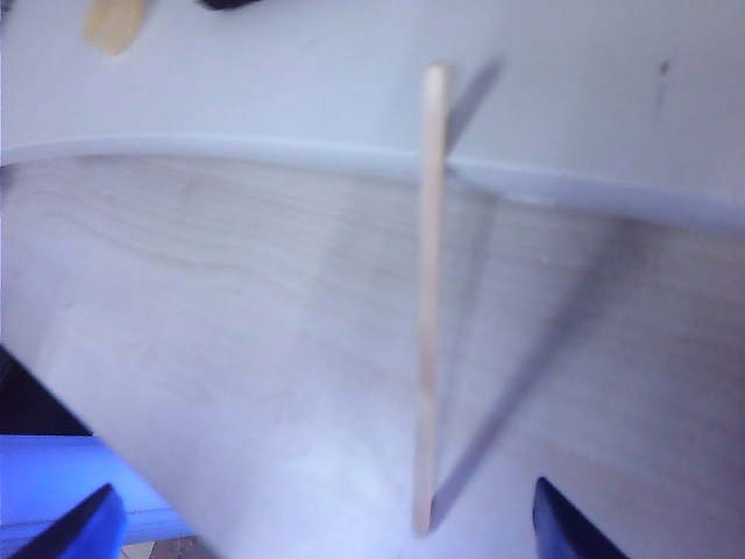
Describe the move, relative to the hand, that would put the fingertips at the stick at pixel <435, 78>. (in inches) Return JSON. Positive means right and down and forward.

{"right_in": 0.9, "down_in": -2.0, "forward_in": 3.8}

